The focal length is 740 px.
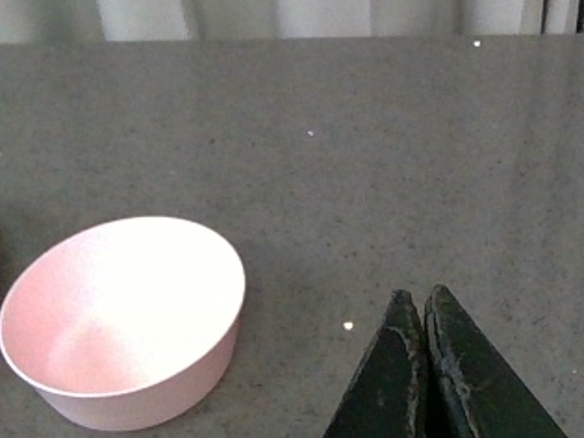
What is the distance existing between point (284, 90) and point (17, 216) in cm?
24.0

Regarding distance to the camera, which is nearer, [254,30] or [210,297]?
[210,297]

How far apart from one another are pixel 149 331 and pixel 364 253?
0.440ft

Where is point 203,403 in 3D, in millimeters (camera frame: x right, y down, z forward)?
(-43, 91, 382)

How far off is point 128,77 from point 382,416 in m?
0.634

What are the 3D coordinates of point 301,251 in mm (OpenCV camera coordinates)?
(7, 19, 465)

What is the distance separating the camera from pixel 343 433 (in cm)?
7.4

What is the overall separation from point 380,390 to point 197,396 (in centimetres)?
30.9

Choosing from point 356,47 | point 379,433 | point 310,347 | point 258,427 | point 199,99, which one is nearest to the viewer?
point 379,433

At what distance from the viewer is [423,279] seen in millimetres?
437

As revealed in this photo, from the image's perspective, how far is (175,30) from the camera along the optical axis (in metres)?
0.709

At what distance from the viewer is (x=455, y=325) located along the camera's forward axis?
90mm

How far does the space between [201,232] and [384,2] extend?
35.6 cm

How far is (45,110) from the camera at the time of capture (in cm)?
63.0

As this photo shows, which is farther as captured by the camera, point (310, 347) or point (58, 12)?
point (58, 12)

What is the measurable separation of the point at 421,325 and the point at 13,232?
17.84 inches

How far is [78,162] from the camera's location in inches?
22.13

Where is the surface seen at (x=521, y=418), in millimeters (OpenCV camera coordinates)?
(23, 20, 74)

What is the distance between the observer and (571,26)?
677 millimetres

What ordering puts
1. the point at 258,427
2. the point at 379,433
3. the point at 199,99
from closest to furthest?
the point at 379,433 → the point at 258,427 → the point at 199,99

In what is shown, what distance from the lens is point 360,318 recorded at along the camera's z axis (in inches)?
16.43

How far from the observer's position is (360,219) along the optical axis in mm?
486

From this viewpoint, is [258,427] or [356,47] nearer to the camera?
[258,427]
